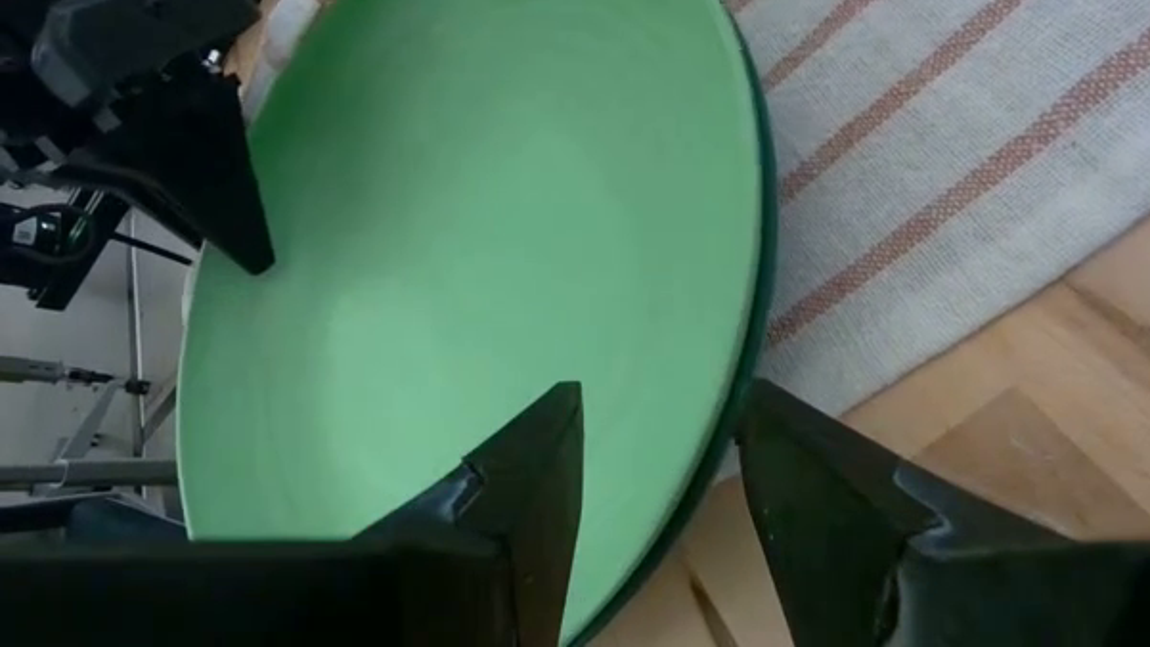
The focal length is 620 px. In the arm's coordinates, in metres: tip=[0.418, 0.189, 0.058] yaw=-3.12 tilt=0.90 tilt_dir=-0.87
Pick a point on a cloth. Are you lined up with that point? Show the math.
Cloth: pixel (957, 169)
Where the gripper would land, going straight down: (806, 429)
Gap right in the picture: about 0.043 m
Gap up in the picture: about 0.058 m
Picture right, in the arm's axes = (cos(yaw), sin(yaw)) = (cos(-3.12), sin(-3.12)) = (-1.000, -0.022)
Picture up, in the arm's axes = (-sin(yaw), cos(yaw)) = (0.022, -1.000)
Move = gap right * picture right + gap up * picture up = 0.043 * (-1.000, -0.022) + 0.058 * (0.022, -1.000) = (-0.042, -0.059) m
Target = tip + move = (0.418, 0.189) + (-0.042, -0.059) = (0.376, 0.130) m
Length of the move = sqrt((-0.042)^2 + (-0.059)^2) = 0.072 m
Lined up (within 0.02 m)? 0.072 >= 0.02, so no
